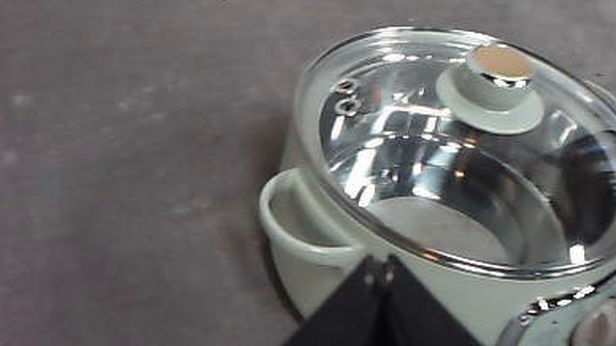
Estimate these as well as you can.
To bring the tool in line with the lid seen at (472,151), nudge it right.
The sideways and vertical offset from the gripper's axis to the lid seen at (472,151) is 73 mm to the right and 141 mm down.
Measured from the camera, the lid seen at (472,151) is 570 mm away.
